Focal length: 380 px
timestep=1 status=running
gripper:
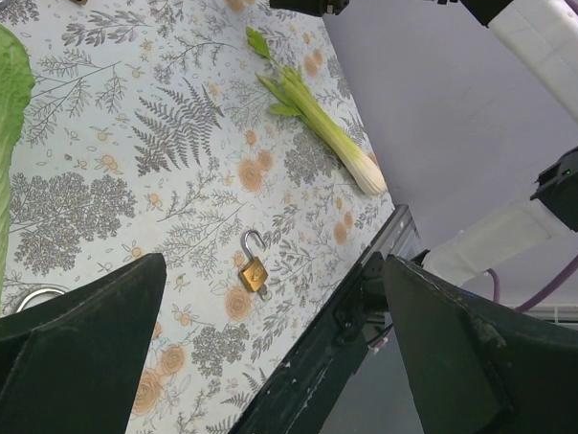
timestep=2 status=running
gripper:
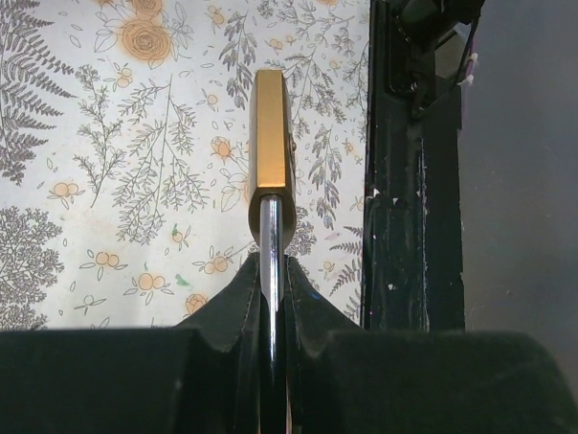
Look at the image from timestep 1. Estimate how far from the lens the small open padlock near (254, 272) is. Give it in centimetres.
47.7 centimetres.

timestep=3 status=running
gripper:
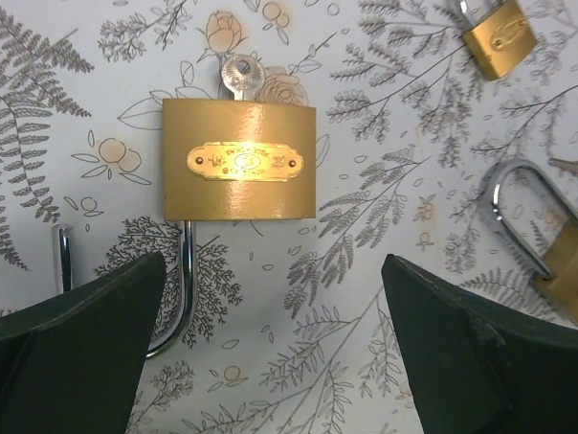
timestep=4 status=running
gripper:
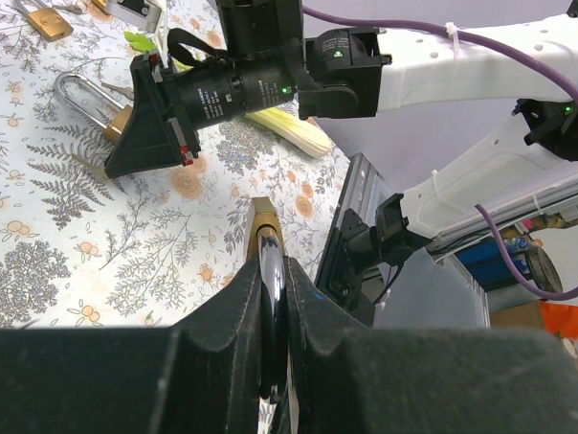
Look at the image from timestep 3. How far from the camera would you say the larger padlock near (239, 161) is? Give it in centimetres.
15.6 centimetres.

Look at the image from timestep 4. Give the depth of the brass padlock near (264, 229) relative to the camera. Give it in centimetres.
14.3 centimetres.

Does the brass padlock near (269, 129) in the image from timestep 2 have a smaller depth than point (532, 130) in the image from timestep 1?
Yes.

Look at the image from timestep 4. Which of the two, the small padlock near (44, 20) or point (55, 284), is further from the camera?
The small padlock near (44, 20).

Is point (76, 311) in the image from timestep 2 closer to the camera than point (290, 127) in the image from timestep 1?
Yes.

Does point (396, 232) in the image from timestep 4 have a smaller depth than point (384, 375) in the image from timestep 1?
Yes.

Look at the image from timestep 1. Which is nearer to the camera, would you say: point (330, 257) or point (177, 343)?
Point (177, 343).

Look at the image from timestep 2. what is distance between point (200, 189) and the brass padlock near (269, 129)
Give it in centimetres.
21.8 centimetres.

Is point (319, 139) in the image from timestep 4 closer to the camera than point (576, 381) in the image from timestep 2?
No.

